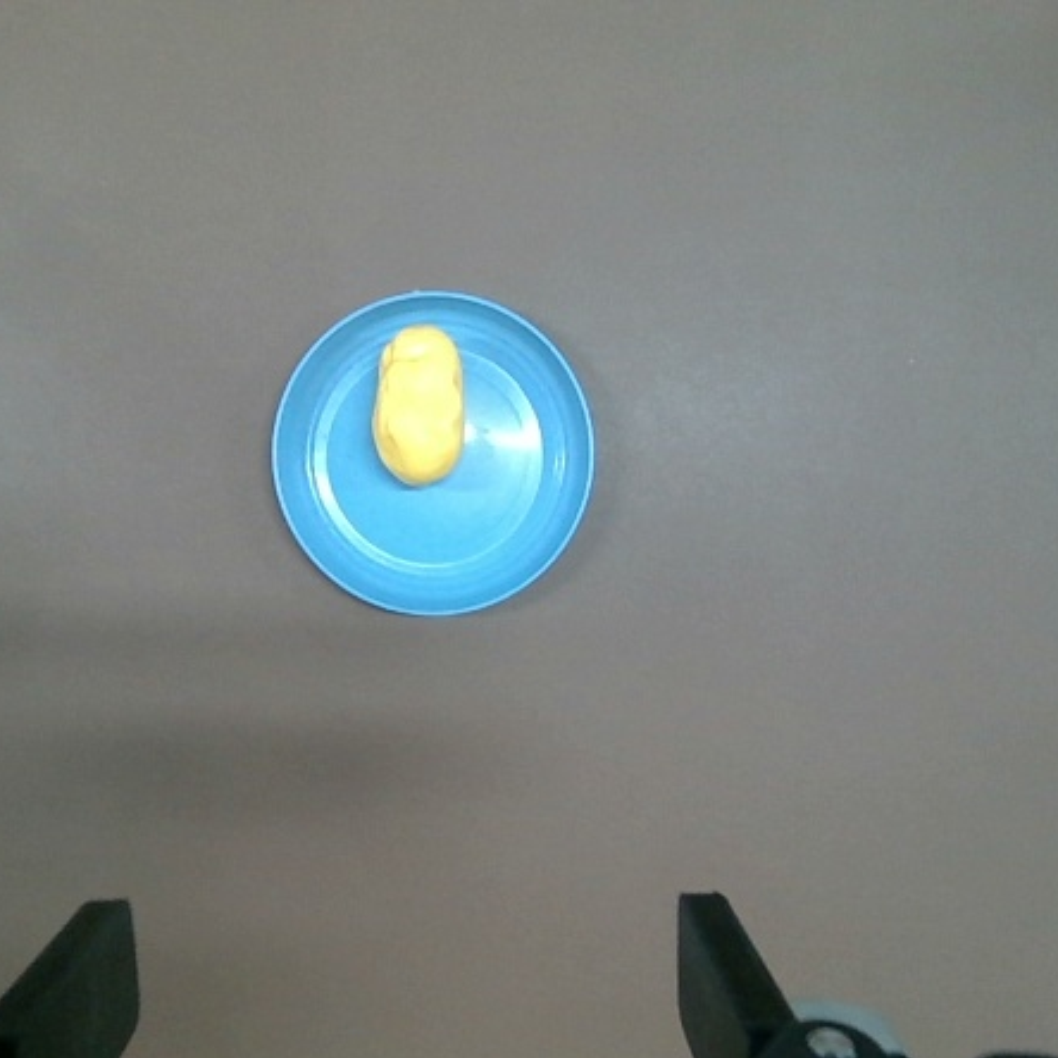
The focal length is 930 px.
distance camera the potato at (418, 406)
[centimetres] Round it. The depth is 53 cm.
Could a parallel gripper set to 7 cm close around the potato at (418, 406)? Yes.
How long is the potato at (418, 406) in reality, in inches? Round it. Approximately 4 in.
